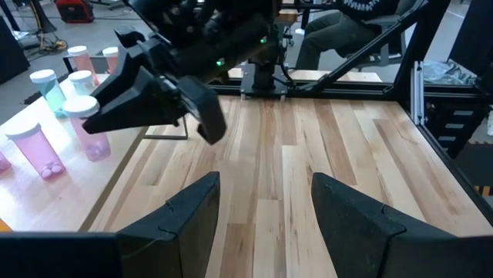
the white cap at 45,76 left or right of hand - Left.
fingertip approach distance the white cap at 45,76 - 239 millimeters.
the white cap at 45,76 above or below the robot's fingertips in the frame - Above.
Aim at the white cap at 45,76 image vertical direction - Up.
